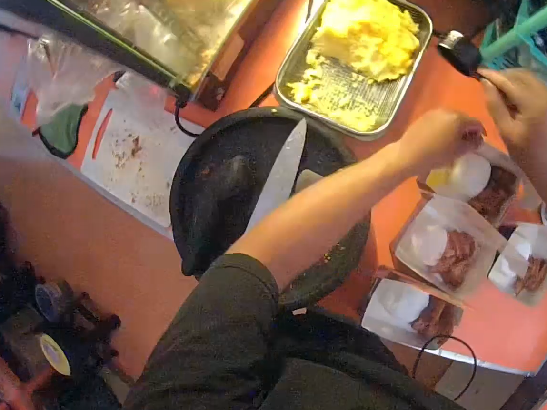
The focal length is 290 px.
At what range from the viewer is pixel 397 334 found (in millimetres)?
498

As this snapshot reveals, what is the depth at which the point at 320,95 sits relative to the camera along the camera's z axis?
0.507m

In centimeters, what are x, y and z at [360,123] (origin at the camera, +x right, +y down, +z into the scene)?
(15.1, -14.8, 49.2)

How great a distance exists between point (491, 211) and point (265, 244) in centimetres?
43.9

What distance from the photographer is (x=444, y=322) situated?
45.1 cm

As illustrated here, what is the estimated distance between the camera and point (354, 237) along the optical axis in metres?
0.471

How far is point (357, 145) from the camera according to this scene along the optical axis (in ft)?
1.521

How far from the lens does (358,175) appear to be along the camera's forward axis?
0.318 meters

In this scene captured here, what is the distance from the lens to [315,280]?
47.0cm

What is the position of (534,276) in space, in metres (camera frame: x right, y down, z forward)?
(0.550, 0.159, 0.427)

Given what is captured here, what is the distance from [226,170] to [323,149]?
0.163m

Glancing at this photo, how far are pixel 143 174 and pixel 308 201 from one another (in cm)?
41.0

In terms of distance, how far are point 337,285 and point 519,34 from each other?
0.520 meters

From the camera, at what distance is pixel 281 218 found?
30.8 cm

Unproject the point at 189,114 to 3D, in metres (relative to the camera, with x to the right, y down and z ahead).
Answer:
(-0.159, -0.163, 0.504)

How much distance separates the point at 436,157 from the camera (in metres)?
0.323
